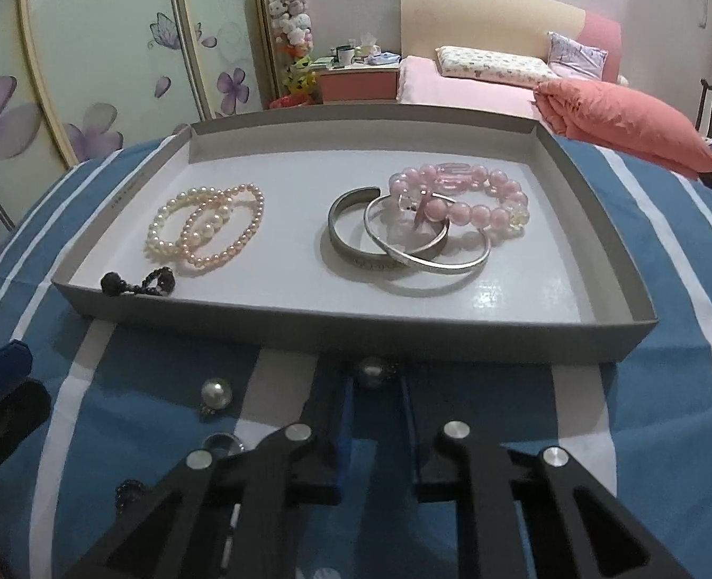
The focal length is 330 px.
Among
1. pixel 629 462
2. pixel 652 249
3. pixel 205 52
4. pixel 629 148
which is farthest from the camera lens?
pixel 205 52

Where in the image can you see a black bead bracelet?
(163, 282)

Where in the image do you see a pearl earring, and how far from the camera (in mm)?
[216, 394], 119 mm

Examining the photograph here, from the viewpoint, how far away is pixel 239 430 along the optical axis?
11.7cm

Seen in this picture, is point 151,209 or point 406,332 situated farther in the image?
point 151,209

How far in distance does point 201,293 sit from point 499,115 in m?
0.255

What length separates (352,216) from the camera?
0.190 metres

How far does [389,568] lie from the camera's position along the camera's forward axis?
0.080 m

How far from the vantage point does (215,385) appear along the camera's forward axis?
0.120 m

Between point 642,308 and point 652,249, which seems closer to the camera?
point 642,308

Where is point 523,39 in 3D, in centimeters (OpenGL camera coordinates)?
(97.8, 151.7, -132.5)

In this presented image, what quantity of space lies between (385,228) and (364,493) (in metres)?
0.136

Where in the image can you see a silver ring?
[225, 442]

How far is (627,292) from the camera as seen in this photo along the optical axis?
4.44 inches

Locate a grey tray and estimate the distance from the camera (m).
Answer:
(357, 335), 0.115 m

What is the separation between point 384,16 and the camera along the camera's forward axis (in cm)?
145.1

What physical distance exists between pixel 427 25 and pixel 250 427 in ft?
6.954

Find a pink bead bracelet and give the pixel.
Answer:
(462, 194)

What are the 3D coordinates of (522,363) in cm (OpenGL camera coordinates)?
(6.9, -3.1, -12.0)

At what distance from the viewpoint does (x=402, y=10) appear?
1370 millimetres

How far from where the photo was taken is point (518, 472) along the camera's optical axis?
0.208ft

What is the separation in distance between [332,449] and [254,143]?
0.887ft
